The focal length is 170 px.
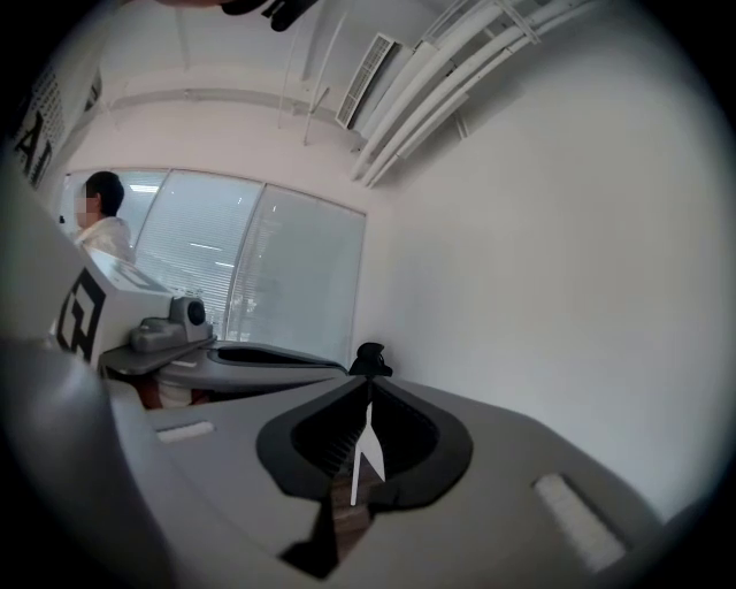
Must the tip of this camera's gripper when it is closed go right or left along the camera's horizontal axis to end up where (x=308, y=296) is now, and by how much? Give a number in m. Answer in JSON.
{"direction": "left", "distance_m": 0.471}

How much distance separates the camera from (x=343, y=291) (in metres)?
1.471

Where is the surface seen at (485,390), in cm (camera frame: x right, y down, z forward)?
(55.1, 46.5, 65.9)

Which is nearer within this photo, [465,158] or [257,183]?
[465,158]

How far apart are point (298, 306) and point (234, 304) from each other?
49.1 cm

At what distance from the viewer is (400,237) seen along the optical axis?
149.0cm

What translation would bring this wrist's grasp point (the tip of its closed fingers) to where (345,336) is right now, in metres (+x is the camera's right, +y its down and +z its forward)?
(-0.190, 0.331, 1.342)

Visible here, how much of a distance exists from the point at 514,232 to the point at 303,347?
1524 millimetres

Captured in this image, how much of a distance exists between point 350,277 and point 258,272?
75.0cm

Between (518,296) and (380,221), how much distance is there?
1.405 metres

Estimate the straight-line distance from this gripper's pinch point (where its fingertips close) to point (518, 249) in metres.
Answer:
0.857

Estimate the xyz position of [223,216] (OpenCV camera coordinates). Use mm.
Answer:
(-1157, -598, 1084)

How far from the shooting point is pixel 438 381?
0.911 metres

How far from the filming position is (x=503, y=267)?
669 mm

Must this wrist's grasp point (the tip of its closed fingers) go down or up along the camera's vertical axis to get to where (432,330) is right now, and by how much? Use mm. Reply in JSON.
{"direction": "down", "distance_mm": 190}

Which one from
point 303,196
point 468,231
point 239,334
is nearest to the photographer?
point 468,231

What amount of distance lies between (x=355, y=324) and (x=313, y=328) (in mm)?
365

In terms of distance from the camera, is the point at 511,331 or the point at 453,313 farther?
the point at 453,313

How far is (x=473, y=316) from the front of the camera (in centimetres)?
79.0

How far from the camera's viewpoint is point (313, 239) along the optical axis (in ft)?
4.559

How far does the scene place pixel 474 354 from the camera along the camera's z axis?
751 mm

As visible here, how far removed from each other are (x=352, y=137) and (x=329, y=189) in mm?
866

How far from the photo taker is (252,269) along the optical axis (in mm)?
1169

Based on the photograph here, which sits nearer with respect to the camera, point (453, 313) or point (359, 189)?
point (453, 313)

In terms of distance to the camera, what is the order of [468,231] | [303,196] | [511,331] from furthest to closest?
[303,196] → [468,231] → [511,331]

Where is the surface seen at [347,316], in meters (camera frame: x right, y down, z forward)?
(-0.178, 0.217, 1.470)

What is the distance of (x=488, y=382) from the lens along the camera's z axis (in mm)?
657
